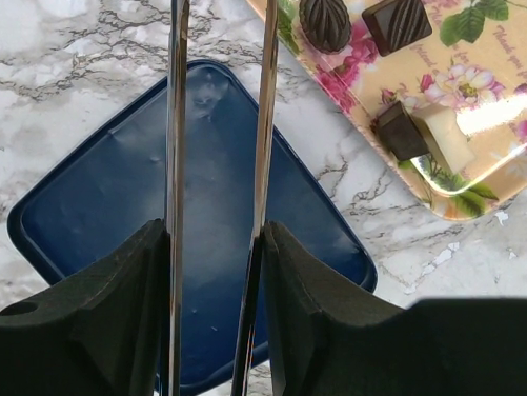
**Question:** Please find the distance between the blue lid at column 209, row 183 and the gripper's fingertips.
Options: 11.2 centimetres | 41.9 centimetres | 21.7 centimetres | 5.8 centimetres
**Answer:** 11.2 centimetres

